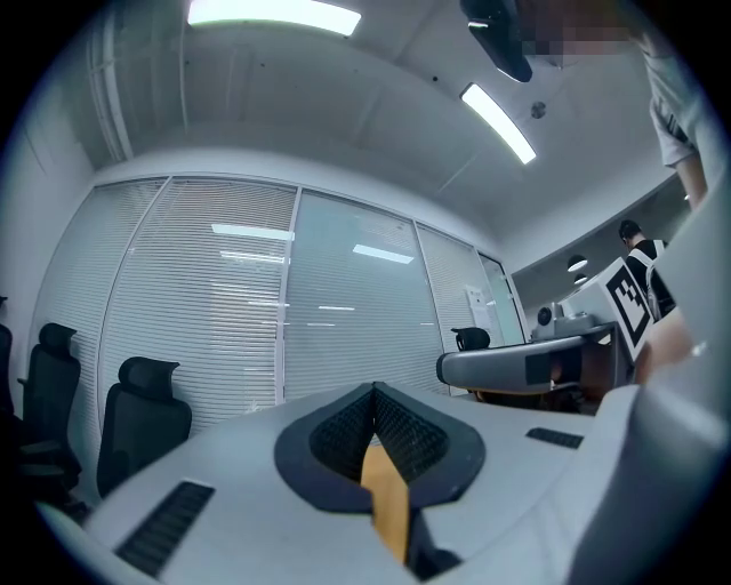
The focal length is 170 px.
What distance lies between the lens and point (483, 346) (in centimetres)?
88.9

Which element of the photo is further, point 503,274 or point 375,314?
point 503,274

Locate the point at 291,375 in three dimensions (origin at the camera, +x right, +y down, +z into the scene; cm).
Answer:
(-36.1, 38.2, 73.3)

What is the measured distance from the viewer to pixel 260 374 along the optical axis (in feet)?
2.22

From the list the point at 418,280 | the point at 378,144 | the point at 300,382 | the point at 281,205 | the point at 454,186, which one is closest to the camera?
the point at 300,382

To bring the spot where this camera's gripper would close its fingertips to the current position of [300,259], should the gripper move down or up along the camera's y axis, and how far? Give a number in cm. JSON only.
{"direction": "up", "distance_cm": 25.9}

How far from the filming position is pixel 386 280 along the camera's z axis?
3.900 ft

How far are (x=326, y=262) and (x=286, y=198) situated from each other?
602 millimetres

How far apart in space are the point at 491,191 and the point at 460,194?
608 mm

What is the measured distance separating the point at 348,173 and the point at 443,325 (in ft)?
5.44

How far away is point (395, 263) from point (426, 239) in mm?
576

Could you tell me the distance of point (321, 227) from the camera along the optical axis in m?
1.12

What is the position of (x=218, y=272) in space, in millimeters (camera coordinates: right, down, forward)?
(-781, -116, 733)

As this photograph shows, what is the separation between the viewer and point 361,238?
1.24 meters

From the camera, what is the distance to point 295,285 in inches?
35.50

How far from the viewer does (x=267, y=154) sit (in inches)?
45.33

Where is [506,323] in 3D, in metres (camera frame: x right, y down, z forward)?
(1.784, 0.378, 1.861)

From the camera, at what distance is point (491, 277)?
2.11 meters

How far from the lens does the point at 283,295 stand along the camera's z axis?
85.0 cm

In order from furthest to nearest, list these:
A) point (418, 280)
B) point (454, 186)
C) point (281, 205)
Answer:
point (454, 186) > point (418, 280) > point (281, 205)

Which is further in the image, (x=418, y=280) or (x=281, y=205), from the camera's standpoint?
(x=418, y=280)

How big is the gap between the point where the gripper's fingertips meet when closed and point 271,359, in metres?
0.80

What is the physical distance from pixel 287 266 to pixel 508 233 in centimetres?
343.6

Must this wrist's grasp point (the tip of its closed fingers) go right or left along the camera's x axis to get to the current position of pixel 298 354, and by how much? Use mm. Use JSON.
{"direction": "left", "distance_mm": 347}

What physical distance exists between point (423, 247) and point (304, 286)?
44.20 inches

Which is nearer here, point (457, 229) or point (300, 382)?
point (300, 382)

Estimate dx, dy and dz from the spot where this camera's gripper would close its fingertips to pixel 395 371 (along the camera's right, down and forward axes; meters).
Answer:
(0.155, 0.405, 0.854)
